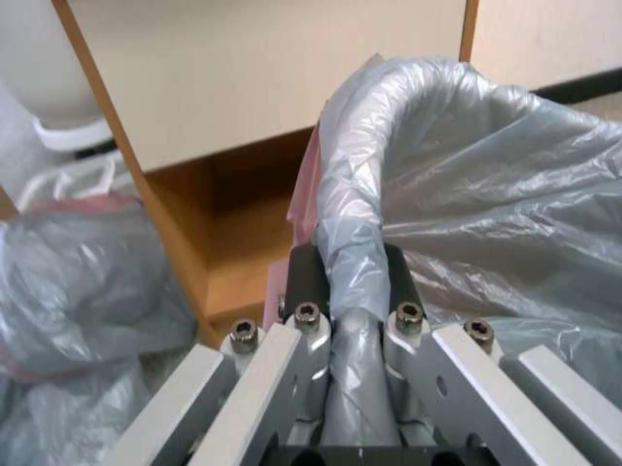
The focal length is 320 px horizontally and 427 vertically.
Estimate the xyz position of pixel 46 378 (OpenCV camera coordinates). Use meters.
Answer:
(-0.321, 0.133, 0.384)

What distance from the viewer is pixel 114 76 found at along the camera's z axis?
0.289 m

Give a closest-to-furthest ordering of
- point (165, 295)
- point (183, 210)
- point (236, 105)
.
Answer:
point (236, 105)
point (183, 210)
point (165, 295)

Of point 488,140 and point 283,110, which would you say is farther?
point 283,110

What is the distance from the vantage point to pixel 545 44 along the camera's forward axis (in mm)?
719

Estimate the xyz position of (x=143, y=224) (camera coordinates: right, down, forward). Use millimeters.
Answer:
(-283, -9, 536)

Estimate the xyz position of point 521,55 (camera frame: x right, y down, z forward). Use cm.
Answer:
(47.6, -30.2, 72.4)

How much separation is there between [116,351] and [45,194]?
27.18 inches

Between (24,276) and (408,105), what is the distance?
41.9 cm

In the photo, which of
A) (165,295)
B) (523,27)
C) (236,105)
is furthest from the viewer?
(523,27)

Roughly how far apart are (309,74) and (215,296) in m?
0.307

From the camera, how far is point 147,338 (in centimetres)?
44.4

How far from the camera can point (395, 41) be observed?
32.0cm

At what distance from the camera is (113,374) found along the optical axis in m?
0.389

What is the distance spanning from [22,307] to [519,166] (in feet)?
1.490

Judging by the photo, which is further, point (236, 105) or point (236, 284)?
point (236, 284)

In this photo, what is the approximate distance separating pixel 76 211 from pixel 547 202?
0.548m

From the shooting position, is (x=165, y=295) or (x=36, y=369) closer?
(x=36, y=369)

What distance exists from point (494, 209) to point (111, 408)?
417 millimetres

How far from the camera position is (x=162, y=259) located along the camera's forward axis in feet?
1.857

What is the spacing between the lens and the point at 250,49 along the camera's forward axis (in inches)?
11.75

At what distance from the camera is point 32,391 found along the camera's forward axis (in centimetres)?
39.5

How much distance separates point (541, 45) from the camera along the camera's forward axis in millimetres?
720
